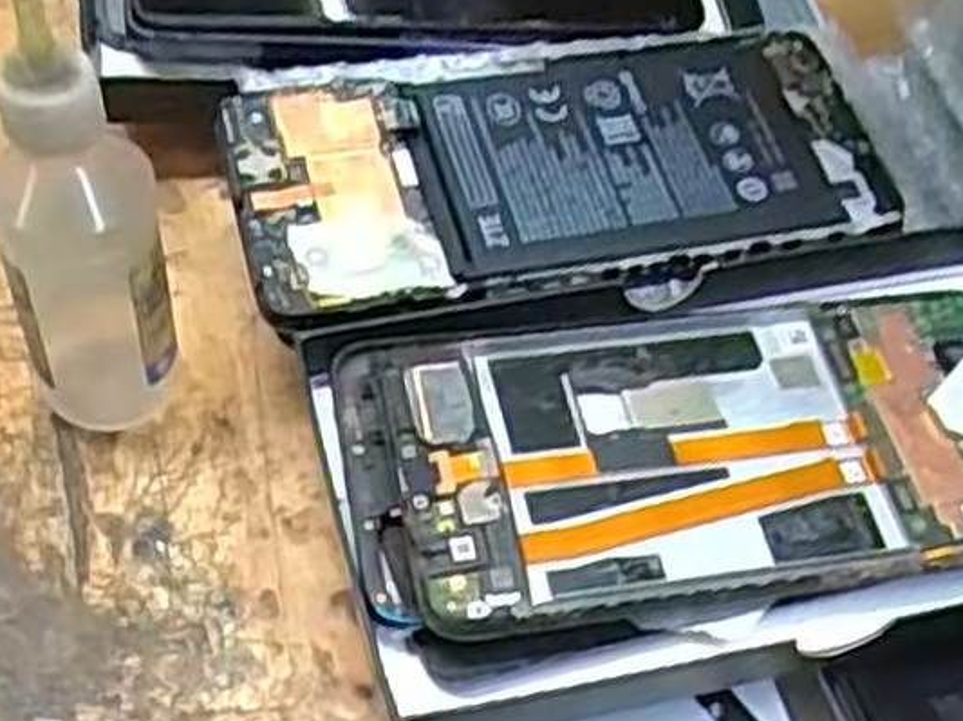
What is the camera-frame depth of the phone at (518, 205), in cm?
32.3
